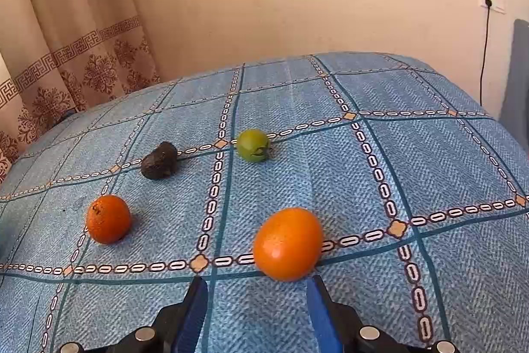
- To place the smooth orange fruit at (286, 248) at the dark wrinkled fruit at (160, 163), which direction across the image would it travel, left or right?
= left
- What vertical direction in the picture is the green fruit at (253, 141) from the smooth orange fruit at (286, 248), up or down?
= up
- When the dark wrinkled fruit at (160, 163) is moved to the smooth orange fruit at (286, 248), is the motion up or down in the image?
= down
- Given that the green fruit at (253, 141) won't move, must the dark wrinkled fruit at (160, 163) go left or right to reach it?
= right
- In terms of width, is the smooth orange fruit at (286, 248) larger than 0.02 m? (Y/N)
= Y
